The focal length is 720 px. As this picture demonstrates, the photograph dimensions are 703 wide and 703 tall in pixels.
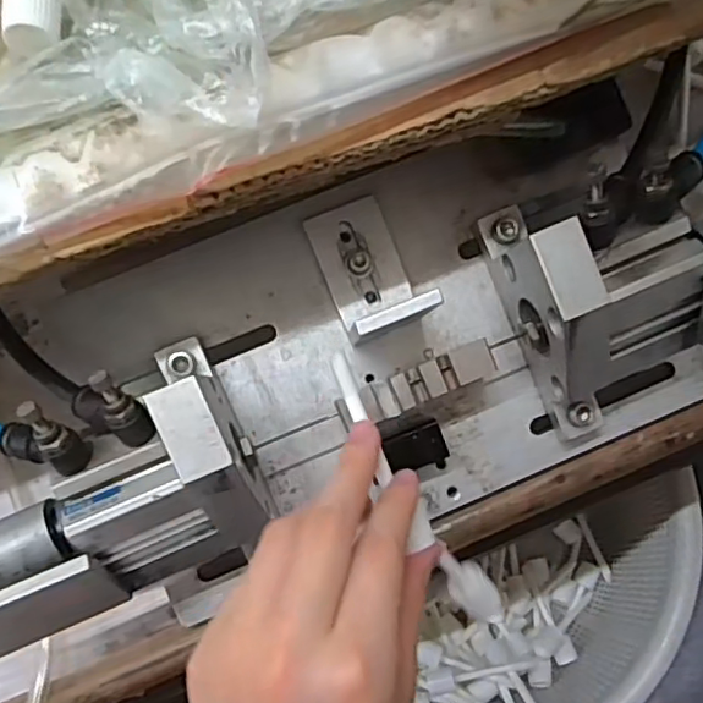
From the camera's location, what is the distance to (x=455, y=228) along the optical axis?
1.123ft

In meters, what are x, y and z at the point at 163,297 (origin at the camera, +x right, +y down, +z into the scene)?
(-0.085, -0.023, 0.334)

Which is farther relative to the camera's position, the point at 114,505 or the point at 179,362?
the point at 179,362

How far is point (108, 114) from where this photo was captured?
0.818ft

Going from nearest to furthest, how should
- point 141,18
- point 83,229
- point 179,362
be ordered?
1. point 83,229
2. point 141,18
3. point 179,362

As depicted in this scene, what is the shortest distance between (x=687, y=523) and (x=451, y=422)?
10.68 inches

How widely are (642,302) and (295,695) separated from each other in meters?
0.197

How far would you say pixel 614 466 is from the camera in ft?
1.132

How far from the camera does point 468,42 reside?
248 mm

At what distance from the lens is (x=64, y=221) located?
242 mm

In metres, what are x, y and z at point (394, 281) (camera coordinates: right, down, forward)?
(0.020, -0.031, 0.333)

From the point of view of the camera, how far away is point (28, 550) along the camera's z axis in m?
0.283

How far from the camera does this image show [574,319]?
27.4 centimetres

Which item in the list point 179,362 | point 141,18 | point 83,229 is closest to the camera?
point 83,229

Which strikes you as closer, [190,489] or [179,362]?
[190,489]

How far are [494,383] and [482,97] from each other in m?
0.133

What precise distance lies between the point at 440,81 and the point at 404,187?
8.7cm

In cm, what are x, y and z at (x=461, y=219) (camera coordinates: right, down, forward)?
(5.2, -6.1, 34.3)

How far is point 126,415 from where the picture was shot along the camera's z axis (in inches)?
10.42

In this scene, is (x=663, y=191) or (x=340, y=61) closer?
(x=340, y=61)

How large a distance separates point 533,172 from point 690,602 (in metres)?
0.329

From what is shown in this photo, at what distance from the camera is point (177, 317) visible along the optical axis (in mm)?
335

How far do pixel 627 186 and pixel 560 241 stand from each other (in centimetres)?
4.3
